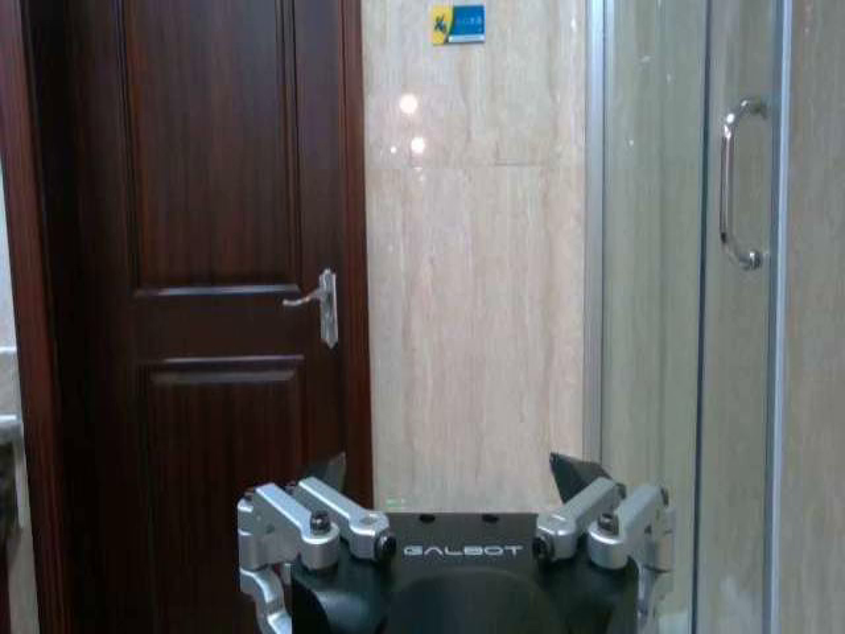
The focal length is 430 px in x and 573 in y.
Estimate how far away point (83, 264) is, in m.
1.083
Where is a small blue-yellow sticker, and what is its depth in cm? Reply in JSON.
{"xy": [458, 32], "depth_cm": 97.9}
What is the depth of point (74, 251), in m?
1.055
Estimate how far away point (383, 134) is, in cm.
99.0
